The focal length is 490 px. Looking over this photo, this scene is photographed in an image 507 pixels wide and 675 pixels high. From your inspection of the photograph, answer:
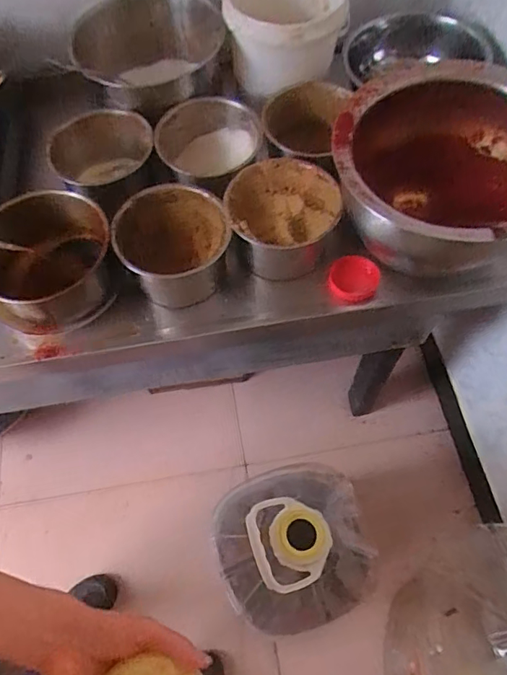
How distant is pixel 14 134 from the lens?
61.3 centimetres

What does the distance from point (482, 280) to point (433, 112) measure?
8.94 inches

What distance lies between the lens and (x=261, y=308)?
26.73 inches

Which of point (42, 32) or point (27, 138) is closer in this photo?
point (27, 138)

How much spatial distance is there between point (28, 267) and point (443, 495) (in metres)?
0.933

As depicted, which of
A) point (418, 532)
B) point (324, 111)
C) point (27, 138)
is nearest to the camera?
point (27, 138)

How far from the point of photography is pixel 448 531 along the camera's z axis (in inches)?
40.45

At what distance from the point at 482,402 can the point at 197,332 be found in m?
0.642

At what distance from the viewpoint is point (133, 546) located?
1.153m

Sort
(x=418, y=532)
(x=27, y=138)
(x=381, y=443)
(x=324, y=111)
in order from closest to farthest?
(x=27, y=138) < (x=324, y=111) < (x=418, y=532) < (x=381, y=443)

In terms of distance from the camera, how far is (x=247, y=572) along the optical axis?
28.98 inches

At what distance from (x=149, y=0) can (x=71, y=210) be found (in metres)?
0.316

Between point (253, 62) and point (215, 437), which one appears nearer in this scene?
point (253, 62)

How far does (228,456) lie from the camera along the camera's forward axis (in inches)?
47.58

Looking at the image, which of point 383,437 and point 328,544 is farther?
point 383,437

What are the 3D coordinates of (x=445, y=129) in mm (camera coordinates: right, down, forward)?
(259, -281, 682)

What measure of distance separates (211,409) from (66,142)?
2.392 ft

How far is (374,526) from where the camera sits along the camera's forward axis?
42.83 inches

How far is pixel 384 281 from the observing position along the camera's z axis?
0.655 m

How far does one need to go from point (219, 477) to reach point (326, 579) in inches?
20.42

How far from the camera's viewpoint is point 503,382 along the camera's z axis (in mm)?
914

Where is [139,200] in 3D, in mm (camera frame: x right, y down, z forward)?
(-151, -180, 653)

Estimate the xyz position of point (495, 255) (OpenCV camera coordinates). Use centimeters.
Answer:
(28.9, -9.7, 59.9)
